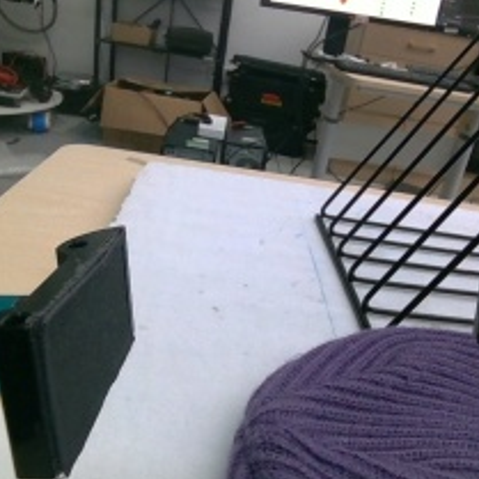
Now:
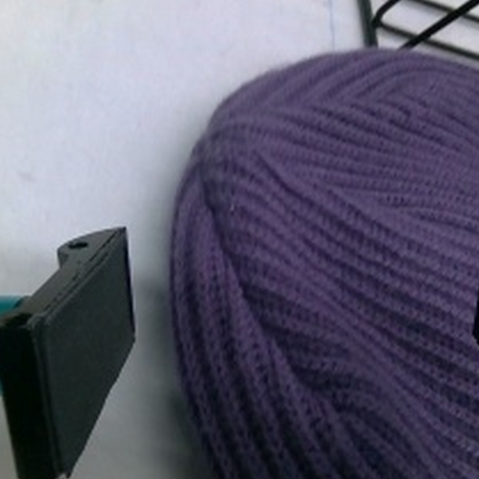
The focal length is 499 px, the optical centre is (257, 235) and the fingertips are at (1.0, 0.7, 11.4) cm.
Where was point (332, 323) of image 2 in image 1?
out of view
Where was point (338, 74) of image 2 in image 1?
[341, 356]
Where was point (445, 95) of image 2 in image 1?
[433, 358]
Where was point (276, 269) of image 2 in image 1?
out of view
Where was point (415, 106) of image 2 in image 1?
[410, 371]
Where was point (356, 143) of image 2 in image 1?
[369, 410]
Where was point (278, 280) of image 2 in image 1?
out of view
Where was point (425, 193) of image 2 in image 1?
[439, 445]
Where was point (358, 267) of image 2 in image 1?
out of view
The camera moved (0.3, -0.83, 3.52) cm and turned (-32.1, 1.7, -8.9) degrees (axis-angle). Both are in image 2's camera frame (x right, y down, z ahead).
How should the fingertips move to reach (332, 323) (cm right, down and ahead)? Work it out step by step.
Same point in image 1: out of view, so can't triangulate
Depth ~ 12.0 cm
Right of the camera = (x - centre x) * depth / focal length = (332 - 257) * 12.0 / 499 = 1.8 cm
Down from the camera = (y - centre y) * depth / focal length = (323 - 235) * 12.0 / 499 = 2.1 cm
From the fingertips = (right, down, depth) - fingertips = (1.8, 2.1, 12.0) - (1.0, 0.7, 11.4) = (0.8, 1.4, 0.6) cm
Would closing now pinch that exact spot? maybe
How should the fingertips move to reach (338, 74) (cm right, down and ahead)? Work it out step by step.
Same point in image 1: (341, 356)
Lens distortion: small
Corrected for the turn = (341, 356) rotated by (32.1, -1.7, 8.9) degrees = (329, 81)
Shift in x = 329 - 338 = -9 px, too small to triangulate
Depth ~ 16.1 cm
Right of the camera = (x - centre x) * depth / focal length = (338 - 257) * 16.1 / 499 = 2.6 cm
Down from the camera = (y - centre y) * depth / focal length = (74 - 235) * 16.1 / 499 = -5.2 cm
From the fingertips = (right, down, depth) - fingertips = (2.6, -5.2, 16.1) - (1.0, 0.7, 11.4) = (1.6, -5.9, 4.7) cm
Would closing now pinch that exact spot? no
